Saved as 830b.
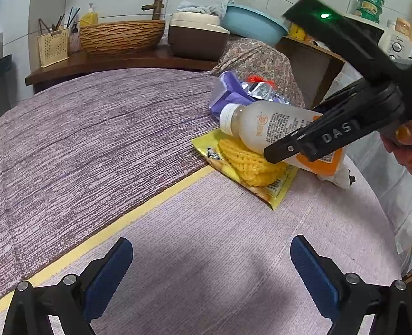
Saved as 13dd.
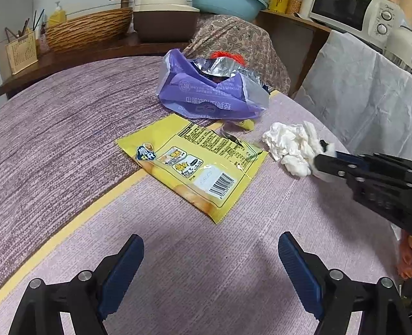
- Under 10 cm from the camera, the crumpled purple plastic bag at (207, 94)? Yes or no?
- No
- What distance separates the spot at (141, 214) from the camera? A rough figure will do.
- Approximately 15 cm.
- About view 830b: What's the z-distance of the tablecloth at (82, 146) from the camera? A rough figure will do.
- Its depth is about 22 cm.
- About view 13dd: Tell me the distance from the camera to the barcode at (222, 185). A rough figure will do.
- Roughly 18 cm from the viewpoint.
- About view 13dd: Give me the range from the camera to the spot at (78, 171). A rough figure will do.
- Roughly 17 cm from the viewpoint.
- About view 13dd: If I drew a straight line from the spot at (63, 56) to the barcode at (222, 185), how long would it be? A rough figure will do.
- 77 cm or so.
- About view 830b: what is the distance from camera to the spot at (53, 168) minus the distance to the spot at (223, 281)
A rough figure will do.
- 5 cm farther.
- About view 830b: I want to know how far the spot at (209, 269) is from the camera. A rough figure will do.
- It's 14 cm away.
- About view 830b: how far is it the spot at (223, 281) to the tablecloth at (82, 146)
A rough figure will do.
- approx 22 cm
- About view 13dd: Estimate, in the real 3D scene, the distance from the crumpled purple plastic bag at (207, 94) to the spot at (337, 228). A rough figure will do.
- I'd say 21 cm.
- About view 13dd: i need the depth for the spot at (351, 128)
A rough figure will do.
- 53 cm from the camera.
